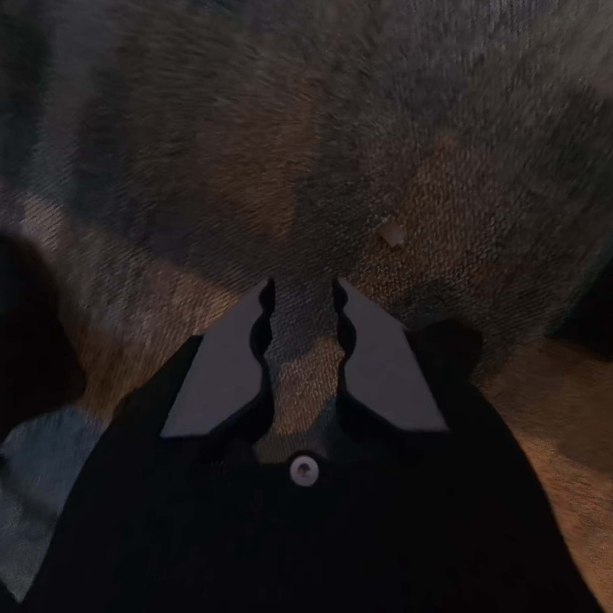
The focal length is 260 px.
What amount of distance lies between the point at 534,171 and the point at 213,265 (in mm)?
444

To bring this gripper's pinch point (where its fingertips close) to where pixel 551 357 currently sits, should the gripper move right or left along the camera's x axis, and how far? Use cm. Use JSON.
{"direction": "right", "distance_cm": 35.2}

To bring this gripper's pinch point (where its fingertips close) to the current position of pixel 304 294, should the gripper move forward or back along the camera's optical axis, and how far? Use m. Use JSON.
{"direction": "forward", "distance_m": 0.233}

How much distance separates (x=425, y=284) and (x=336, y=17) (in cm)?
34.7

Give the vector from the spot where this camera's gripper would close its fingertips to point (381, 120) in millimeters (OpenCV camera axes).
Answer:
(95, -222, 174)

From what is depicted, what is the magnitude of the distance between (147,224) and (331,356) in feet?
1.122

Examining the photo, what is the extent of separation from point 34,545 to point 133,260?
2.259 ft

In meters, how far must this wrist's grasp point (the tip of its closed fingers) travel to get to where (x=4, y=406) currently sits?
0.485

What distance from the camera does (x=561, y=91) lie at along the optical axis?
11.89 inches

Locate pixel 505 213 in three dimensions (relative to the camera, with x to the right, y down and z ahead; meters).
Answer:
(0.260, -0.121, 0.336)

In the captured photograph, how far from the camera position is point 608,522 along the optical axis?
414mm

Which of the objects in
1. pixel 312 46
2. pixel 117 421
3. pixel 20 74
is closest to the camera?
pixel 117 421

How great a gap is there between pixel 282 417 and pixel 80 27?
0.614m

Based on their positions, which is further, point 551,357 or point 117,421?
point 551,357

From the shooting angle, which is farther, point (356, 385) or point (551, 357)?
point (551, 357)

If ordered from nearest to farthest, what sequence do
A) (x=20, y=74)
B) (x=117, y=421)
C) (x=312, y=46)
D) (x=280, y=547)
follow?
(x=280, y=547) < (x=117, y=421) < (x=312, y=46) < (x=20, y=74)

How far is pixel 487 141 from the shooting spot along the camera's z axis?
32.0cm

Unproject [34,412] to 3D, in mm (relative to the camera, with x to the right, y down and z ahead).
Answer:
(-417, 163, 395)

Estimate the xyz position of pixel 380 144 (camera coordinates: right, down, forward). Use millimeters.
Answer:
(96, -209, 333)

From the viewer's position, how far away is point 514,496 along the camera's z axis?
0.052 m

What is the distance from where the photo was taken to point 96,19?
1.084ft

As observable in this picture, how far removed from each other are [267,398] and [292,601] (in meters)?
0.040

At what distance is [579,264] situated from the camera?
0.340m

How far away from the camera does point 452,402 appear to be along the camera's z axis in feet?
0.231

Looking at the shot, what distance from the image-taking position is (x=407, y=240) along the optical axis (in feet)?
1.168

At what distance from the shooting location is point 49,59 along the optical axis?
13.59 inches

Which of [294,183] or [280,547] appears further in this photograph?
[294,183]
